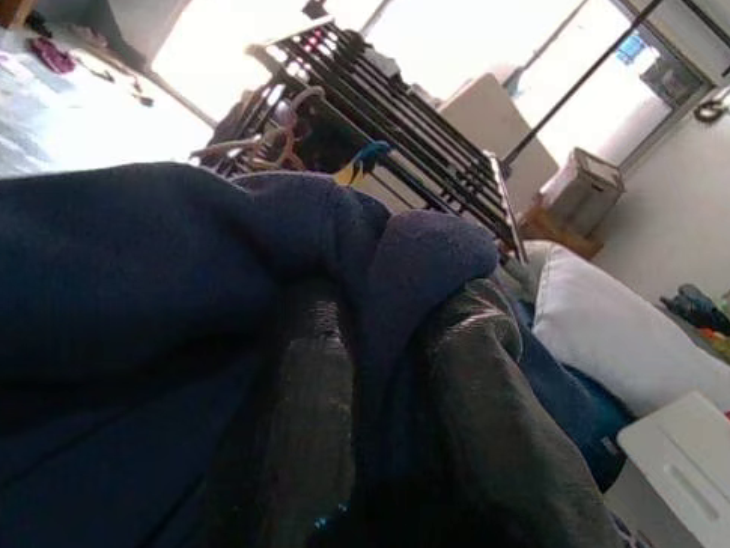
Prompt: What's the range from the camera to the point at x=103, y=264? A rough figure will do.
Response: 3 inches

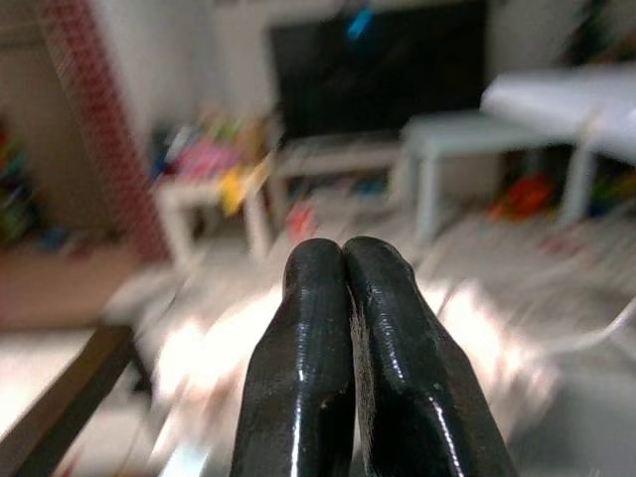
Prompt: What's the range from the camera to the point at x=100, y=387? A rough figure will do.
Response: 25 inches

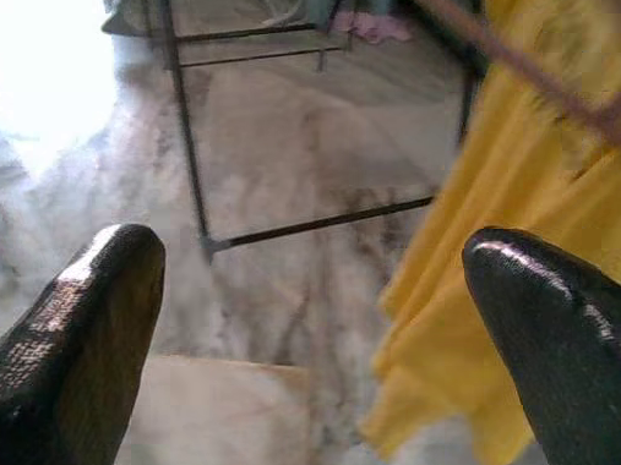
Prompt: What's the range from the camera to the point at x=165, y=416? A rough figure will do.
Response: 29 inches

